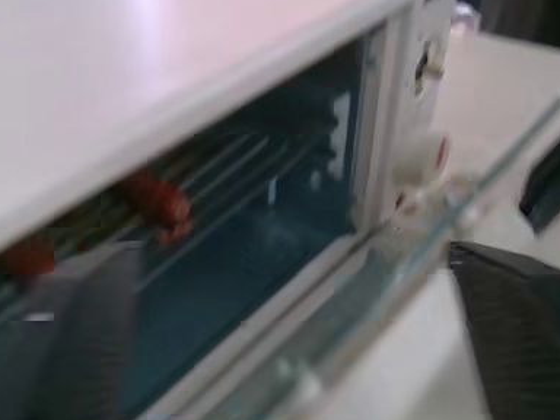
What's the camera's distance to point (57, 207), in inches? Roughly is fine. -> 6 inches.
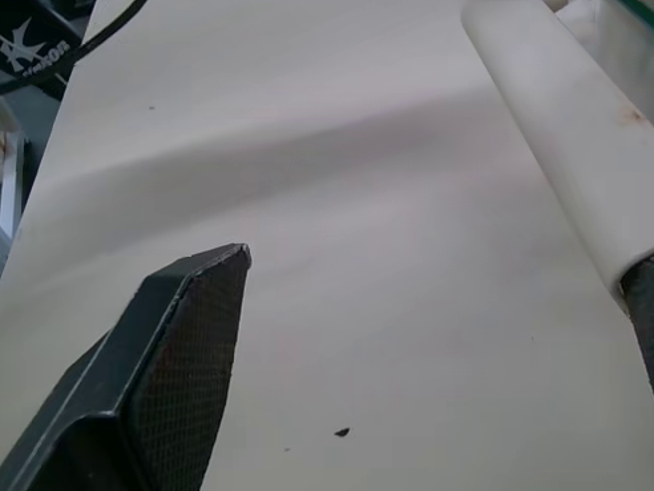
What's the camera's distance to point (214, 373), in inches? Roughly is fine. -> 3 inches.
